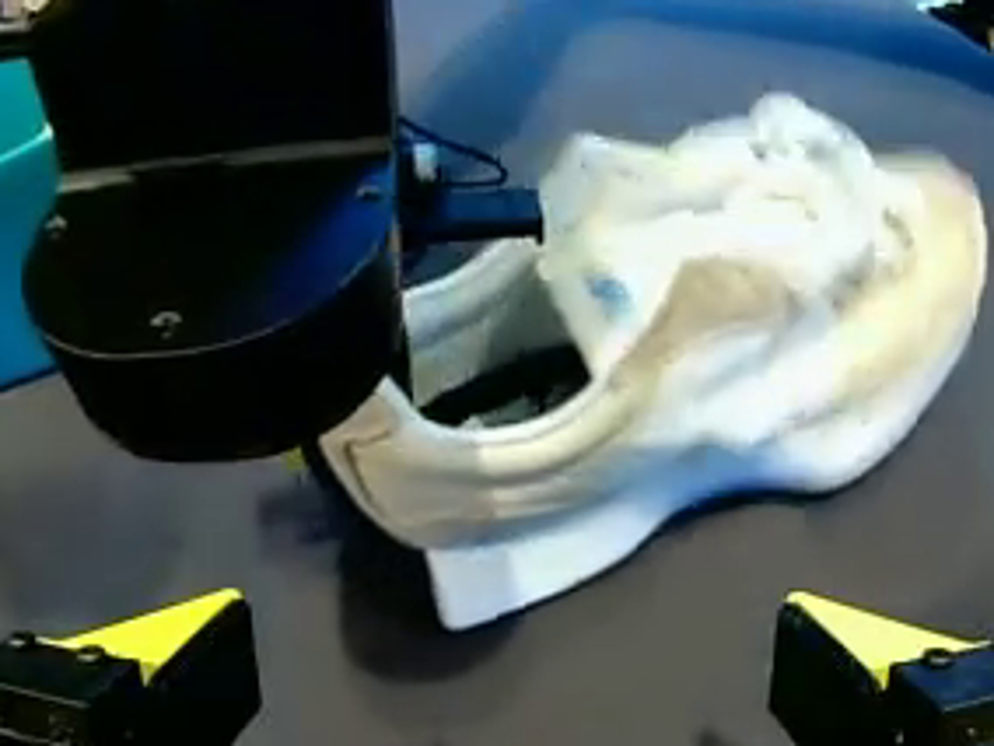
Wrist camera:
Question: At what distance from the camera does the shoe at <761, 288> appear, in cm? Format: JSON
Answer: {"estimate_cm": 22.6}

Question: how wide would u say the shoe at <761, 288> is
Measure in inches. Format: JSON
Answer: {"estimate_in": 5.3}

